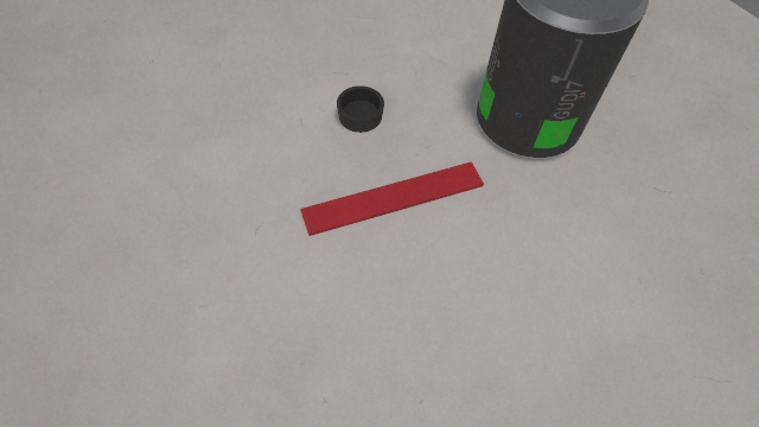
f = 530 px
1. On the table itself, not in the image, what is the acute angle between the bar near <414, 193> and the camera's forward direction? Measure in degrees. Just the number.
68
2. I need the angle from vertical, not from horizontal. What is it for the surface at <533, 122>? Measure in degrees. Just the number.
0
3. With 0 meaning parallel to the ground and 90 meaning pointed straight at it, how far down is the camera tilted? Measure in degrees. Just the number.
57
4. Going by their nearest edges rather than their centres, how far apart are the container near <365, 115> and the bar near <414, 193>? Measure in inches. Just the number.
2
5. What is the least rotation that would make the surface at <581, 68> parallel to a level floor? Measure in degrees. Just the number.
90
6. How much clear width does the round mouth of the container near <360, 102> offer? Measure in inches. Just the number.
1
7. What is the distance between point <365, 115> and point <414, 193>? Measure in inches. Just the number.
3
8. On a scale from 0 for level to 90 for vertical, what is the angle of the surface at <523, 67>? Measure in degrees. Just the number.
90
